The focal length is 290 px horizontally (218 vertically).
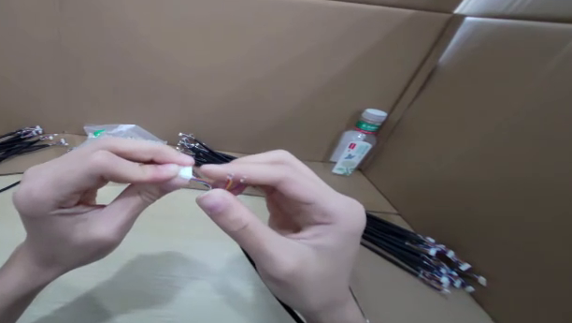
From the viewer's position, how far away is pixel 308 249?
172mm

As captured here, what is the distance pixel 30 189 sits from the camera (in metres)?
0.113

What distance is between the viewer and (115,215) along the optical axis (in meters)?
0.143

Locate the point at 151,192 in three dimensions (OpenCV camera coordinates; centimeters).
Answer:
(-7.1, 2.3, 15.1)

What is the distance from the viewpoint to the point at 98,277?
1.162 ft

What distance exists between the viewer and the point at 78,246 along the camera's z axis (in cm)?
13.8

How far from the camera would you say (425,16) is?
59.9cm

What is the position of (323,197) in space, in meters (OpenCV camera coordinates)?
(0.017, 0.024, 0.171)

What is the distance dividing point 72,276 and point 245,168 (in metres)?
0.363

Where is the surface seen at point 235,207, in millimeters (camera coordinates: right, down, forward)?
(-26, 30, 154)

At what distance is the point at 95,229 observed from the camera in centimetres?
13.9

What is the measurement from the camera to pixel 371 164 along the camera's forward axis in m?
0.791

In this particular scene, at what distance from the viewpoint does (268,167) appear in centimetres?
17.0

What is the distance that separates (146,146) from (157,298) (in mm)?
331
